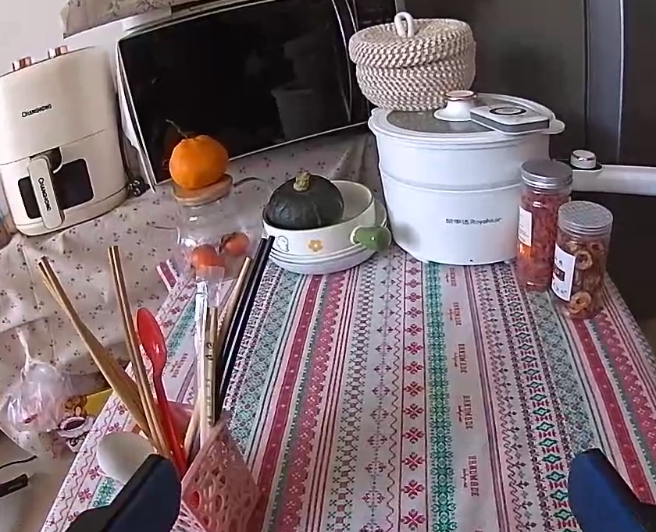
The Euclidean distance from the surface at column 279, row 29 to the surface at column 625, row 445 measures 700 millimeters.
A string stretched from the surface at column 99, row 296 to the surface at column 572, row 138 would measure 817 millimeters.
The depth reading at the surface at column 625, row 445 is 319 millimeters.
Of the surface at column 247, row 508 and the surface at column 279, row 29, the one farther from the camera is the surface at column 279, row 29.
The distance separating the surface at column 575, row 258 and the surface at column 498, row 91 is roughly 493 millimeters.
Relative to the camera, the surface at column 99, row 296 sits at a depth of 759 millimeters.
